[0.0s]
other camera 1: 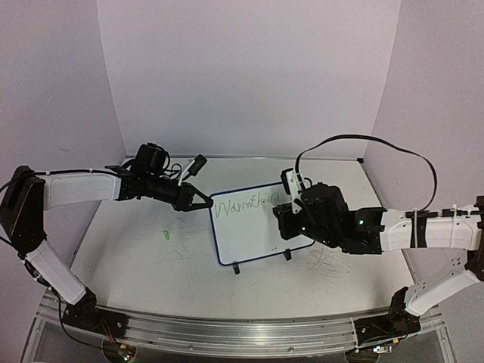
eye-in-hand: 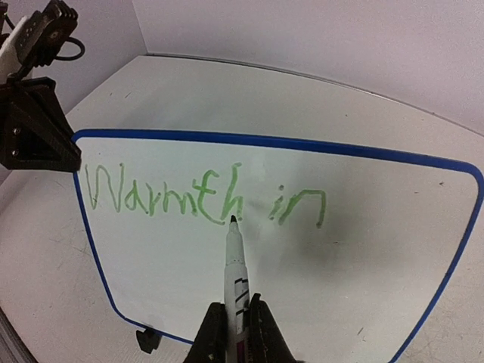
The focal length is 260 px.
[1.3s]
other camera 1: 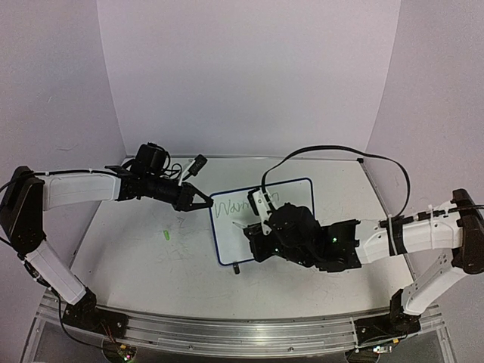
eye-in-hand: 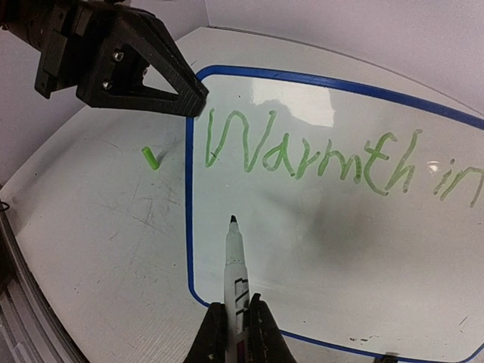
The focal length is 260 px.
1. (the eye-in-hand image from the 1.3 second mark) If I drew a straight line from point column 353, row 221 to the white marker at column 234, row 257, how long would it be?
about 8.2 cm
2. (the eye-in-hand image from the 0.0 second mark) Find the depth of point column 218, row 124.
about 46.2 cm
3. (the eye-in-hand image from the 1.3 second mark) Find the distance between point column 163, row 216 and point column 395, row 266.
about 26.9 cm
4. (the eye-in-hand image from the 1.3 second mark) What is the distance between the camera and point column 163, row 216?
about 32.5 cm
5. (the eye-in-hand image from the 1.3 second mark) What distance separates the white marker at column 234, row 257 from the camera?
about 11.1 cm
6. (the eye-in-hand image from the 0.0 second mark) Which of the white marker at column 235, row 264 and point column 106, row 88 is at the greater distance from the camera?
point column 106, row 88
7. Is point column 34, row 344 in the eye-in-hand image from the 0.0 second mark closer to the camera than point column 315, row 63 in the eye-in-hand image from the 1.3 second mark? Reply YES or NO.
YES
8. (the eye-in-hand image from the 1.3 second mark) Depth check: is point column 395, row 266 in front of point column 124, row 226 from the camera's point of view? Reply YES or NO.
YES
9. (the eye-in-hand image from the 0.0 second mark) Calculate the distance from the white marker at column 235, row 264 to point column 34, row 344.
about 37.3 cm
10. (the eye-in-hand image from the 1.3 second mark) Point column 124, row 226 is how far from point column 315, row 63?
about 48.0 cm
